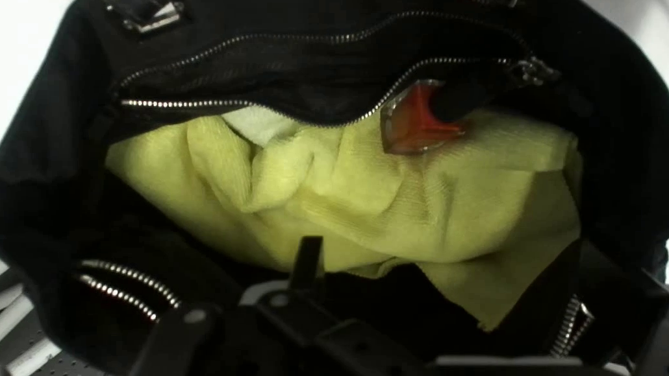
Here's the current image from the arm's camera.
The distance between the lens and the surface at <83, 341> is 19 centimetres.
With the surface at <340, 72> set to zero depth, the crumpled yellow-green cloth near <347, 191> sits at 5 centimetres.
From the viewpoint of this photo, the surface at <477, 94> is 21 centimetres away.
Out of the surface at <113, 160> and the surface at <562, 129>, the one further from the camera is the surface at <113, 160>.
